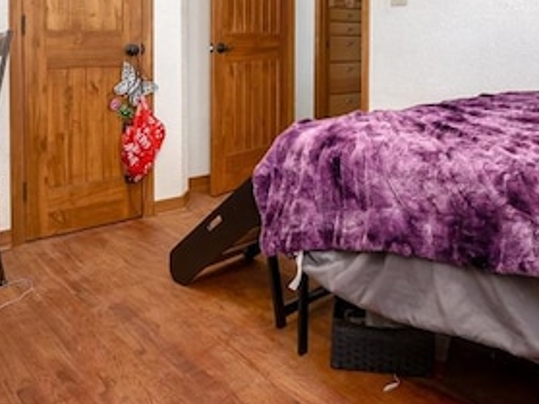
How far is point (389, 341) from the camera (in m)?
1.841
